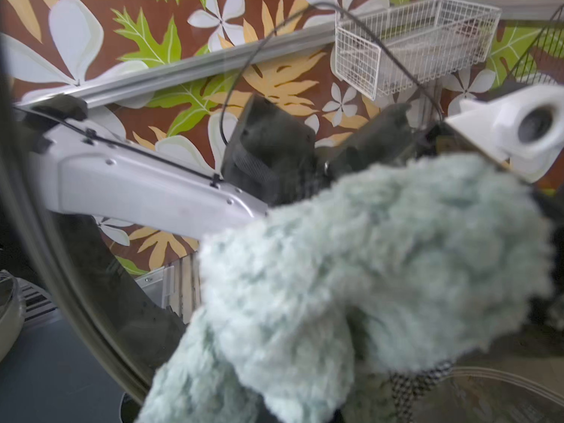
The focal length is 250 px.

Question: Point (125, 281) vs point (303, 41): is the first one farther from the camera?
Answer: no

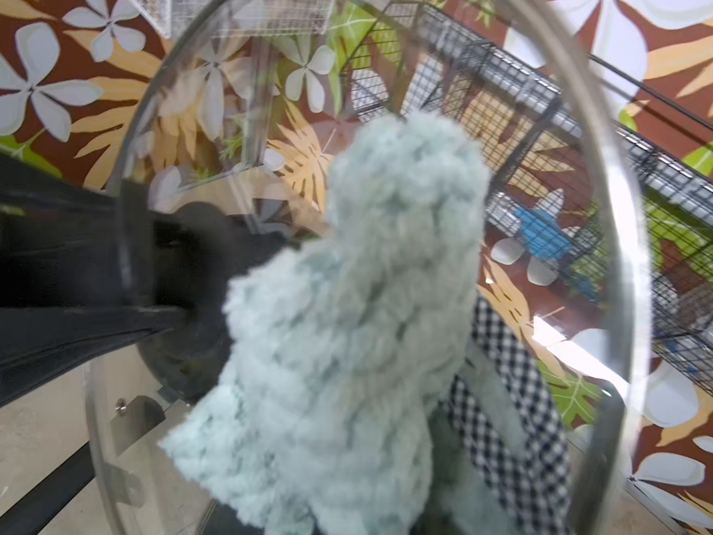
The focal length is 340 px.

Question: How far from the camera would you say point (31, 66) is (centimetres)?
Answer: 42.6 centimetres

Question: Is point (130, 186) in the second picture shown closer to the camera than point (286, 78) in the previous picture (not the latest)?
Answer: yes

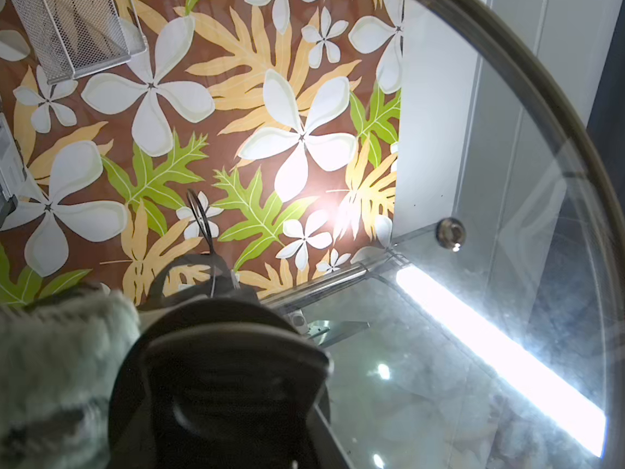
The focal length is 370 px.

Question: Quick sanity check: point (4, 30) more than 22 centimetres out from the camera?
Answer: yes

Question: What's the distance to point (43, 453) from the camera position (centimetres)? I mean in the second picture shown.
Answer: 35.9 centimetres

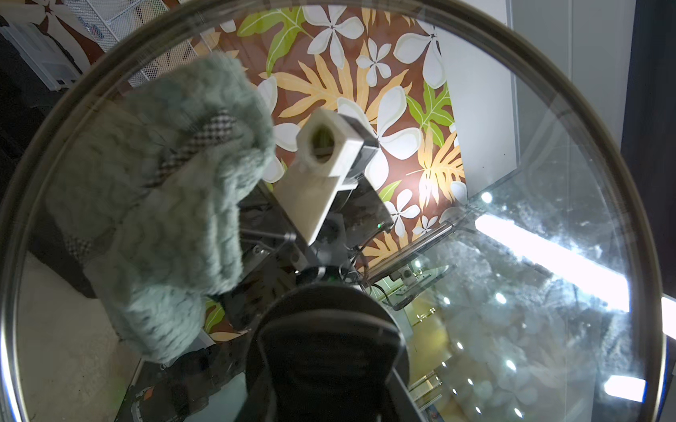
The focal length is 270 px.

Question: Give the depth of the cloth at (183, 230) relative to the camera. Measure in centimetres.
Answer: 10.5 centimetres

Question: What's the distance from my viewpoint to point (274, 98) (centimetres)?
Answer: 63.8 centimetres

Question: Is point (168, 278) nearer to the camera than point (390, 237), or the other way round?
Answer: point (168, 278)

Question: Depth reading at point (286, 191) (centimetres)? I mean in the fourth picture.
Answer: 20.0 centimetres

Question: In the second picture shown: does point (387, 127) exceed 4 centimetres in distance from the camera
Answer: yes

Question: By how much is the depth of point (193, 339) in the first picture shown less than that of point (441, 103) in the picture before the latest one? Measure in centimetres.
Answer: 84.3 centimetres

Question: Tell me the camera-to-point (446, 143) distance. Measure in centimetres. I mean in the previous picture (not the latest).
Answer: 98.3 centimetres

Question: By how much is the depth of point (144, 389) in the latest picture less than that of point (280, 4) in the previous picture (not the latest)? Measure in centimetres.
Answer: 14.9 centimetres

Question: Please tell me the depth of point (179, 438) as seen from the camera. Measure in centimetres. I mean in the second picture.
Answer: 8.4 centimetres

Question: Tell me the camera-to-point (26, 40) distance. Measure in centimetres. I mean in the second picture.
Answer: 40.8 centimetres

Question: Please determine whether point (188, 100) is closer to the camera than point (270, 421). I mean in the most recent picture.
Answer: no

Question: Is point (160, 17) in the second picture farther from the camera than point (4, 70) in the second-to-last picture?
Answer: no

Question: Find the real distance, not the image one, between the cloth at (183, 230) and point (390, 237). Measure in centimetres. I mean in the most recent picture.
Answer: 80.0 centimetres

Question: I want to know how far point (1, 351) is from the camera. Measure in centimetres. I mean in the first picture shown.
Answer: 54.5 centimetres

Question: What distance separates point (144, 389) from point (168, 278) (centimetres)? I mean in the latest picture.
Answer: 53.8 centimetres

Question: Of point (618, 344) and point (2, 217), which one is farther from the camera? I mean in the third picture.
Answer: point (2, 217)

